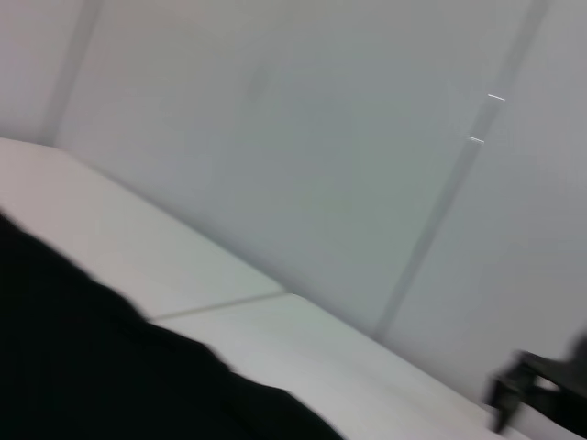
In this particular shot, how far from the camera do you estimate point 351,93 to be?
94.1 cm

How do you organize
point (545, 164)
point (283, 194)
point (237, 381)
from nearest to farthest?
1. point (237, 381)
2. point (545, 164)
3. point (283, 194)

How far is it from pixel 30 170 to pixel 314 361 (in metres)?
0.57

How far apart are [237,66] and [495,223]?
1.715 ft

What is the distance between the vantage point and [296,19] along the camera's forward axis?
0.97 meters

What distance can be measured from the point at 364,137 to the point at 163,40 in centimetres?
43.7

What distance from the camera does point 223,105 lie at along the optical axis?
1029mm

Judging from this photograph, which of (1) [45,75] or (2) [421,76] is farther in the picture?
(1) [45,75]

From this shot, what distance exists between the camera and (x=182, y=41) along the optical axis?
1053 mm

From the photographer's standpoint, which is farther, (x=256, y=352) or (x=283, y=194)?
(x=283, y=194)

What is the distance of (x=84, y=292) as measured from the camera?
1.937 ft

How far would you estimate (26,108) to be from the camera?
1084 mm

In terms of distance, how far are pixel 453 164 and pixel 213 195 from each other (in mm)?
432

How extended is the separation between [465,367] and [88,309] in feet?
1.93

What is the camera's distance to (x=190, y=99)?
3.452ft

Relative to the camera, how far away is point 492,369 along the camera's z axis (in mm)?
863

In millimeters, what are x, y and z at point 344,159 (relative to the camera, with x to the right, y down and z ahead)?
(97, -108, 947)

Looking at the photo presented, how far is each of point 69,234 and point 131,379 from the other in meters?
0.33

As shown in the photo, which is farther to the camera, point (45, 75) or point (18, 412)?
point (45, 75)

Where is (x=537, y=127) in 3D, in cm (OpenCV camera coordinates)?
(37.0, -14.2, 83.7)

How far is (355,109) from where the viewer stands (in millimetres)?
939

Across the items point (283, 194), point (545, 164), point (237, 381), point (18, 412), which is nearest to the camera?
point (18, 412)

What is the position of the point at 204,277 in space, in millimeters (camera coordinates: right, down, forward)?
(-123, 80, 824)
